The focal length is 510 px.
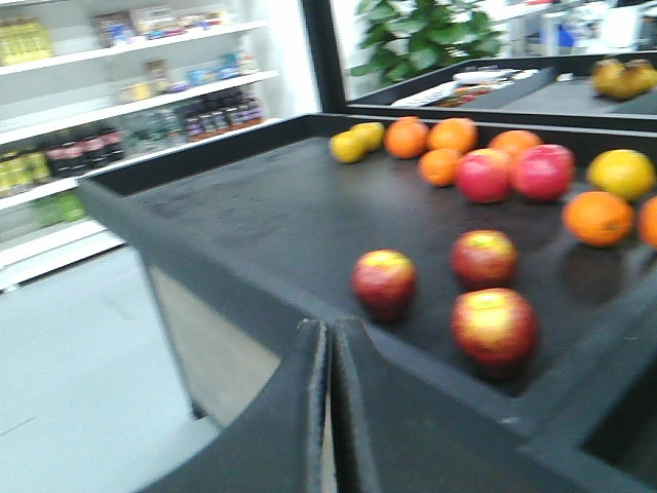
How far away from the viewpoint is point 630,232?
2.362 feet

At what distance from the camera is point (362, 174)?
1.17m

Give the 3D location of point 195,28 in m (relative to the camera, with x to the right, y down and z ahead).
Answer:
(-0.772, -1.200, 3.025)

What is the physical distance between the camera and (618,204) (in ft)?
2.20

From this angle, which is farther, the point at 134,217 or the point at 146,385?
the point at 146,385

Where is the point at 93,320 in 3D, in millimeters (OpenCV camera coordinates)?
(-983, 382, 2169)

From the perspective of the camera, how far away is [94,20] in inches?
110.55

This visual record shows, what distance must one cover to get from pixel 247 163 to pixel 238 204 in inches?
13.29

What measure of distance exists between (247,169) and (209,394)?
1.922 ft

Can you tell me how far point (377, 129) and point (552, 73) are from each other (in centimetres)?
83.3

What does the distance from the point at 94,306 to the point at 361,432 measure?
2466 millimetres

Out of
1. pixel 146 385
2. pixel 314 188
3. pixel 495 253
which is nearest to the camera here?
pixel 495 253

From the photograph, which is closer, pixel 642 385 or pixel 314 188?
pixel 642 385

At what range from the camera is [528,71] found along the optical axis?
1.81 m

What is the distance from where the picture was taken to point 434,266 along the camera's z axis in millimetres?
721

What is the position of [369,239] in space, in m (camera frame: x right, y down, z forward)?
(0.071, 0.015, 0.839)

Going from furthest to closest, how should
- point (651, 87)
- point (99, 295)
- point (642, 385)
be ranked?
point (99, 295) > point (651, 87) > point (642, 385)

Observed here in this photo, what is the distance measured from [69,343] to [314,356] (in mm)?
2217

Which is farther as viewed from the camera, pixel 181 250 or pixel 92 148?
pixel 92 148

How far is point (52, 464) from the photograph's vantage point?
1.43 meters

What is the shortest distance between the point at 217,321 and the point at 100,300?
1.55 metres

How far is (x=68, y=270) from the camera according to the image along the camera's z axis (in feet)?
8.93

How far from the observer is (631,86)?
1348 millimetres
